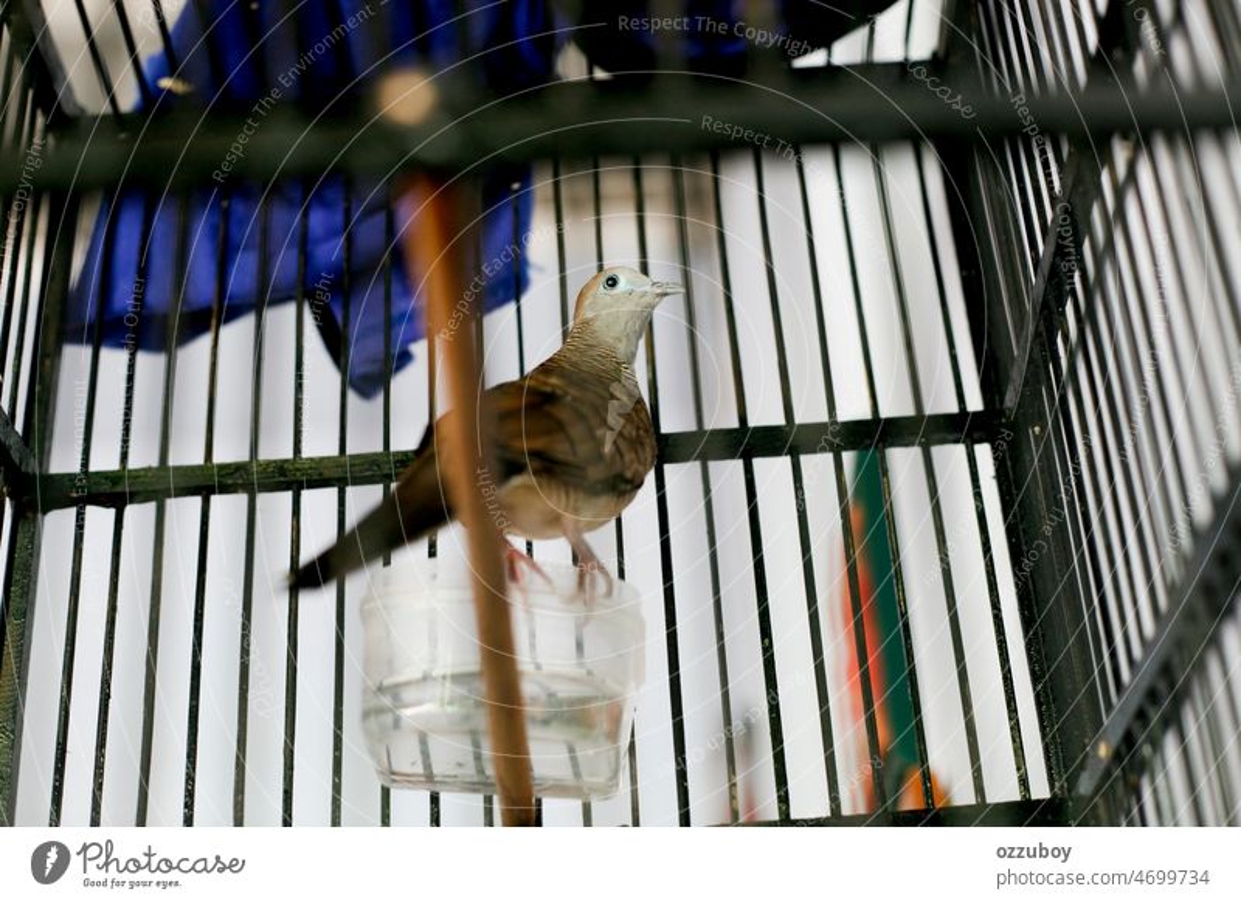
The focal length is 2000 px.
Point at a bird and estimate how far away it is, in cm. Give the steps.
Pixel: (539, 447)
Edge pixels: (297, 587), (681, 292)
Span in pixels = √((681 - 297)² + (587 - 292)²) = 484 px
Actual span ≈ 16.6 cm
Depth = focal length × actual span / span in pixels = 2000 × 16.6 / 484 = 68.6 cm
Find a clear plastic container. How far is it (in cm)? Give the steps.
Pixel: (449, 681)
Edge pixels: (365, 666), (635, 691)
Span in pixels = √((635 - 365)² + (691 - 666)²) = 271 px
Actual span ≈ 8.5 cm
Depth = focal length × actual span / span in pixels = 2000 × 8.5 / 271 = 62.7 cm
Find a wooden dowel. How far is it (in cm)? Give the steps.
Pixel: (467, 463)
Edge pixels: (430, 179), (518, 821)
Span in pixels = √((518 - 430)² + (821 - 179)²) = 648 px
Actual span ≈ 21.1 cm
Depth = focal length × actual span / span in pixels = 2000 × 21.1 / 648 = 65.1 cm
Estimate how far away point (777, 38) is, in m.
0.770
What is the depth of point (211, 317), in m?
0.742
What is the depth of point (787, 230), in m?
0.780
